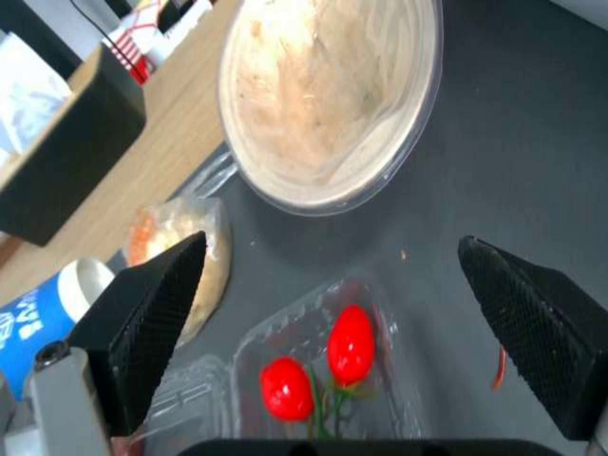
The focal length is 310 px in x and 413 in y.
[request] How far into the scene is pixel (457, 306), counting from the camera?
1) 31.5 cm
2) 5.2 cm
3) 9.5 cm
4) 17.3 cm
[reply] 4
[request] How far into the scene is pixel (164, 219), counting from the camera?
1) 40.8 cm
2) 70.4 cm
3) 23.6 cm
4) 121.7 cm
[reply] 3
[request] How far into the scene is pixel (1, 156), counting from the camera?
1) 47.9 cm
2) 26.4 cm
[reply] 1
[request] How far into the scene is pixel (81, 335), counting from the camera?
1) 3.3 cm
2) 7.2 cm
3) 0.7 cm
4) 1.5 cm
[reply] 2
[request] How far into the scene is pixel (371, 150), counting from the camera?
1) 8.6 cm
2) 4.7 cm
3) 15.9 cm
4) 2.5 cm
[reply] 3
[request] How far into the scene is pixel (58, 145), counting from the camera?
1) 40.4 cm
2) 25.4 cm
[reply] 1
